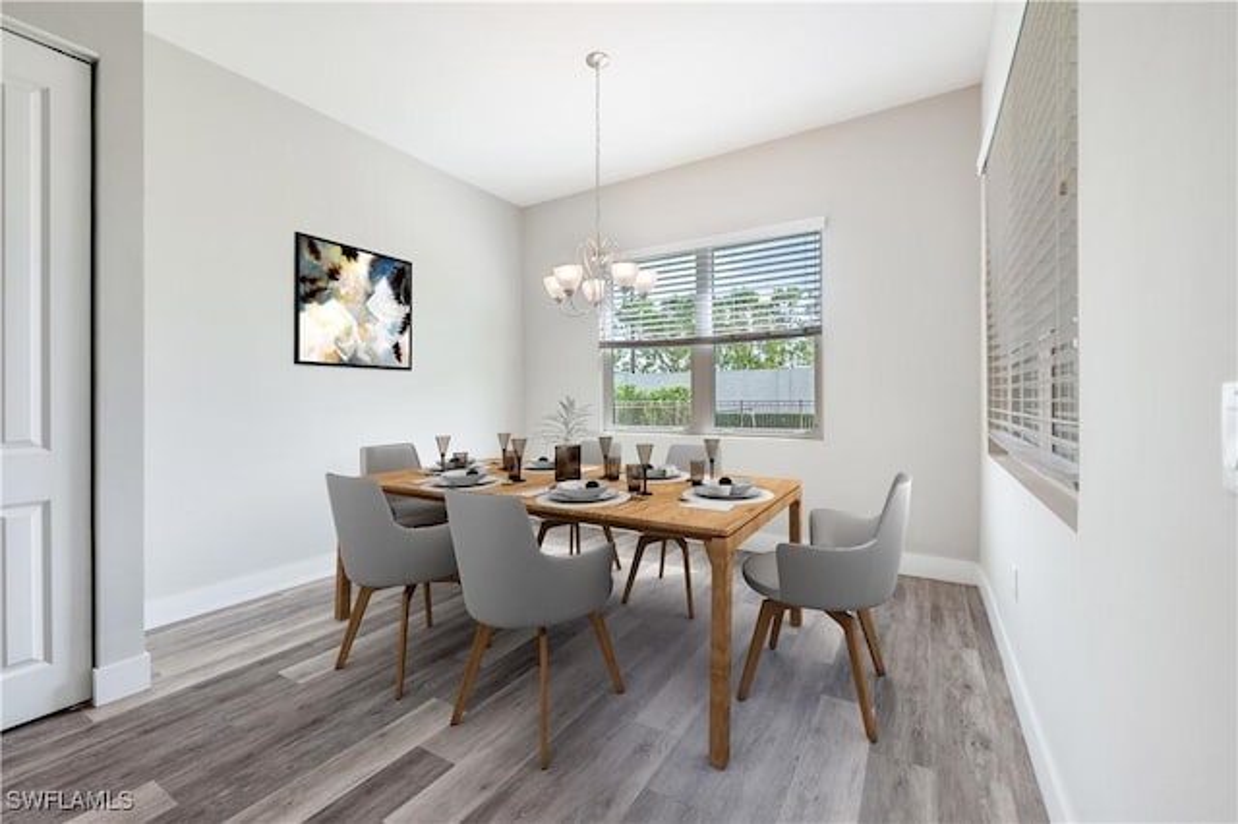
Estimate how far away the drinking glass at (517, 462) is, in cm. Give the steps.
Edge pixels: (518, 437), (512, 482)
Real size ≈ 22.3 cm
Apparent size = sqrt((518 - 512)^2 + (482 - 437)^2) = 45 px
Focal length ≈ 520 px
Depth = focal length * real size / apparent size = 520 * 22.3 / 45 = 257.7 cm
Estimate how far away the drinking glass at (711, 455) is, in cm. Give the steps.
Edge pixels: (712, 437), (712, 477)
Real size ≈ 18.6 cm
Apparent size = 477 - 437 = 40 px
Depth = focal length * real size / apparent size = 520 * 18.6 / 40 = 241.8 cm
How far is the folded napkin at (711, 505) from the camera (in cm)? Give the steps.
Edge pixels: (682, 501), (733, 507)
Real size ≈ 19.2 cm
Apparent size = sqrt((733 - 682)^2 + (507 - 501)^2) = 51 px
Depth = focal length * real size / apparent size = 520 * 19.2 / 51 = 195.8 cm
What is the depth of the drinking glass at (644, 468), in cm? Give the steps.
Edge pixels: (644, 442), (644, 495)
Real size ≈ 22.9 cm
Apparent size = 495 - 442 = 53 px
Depth = focal length * real size / apparent size = 520 * 22.9 / 53 = 224.7 cm
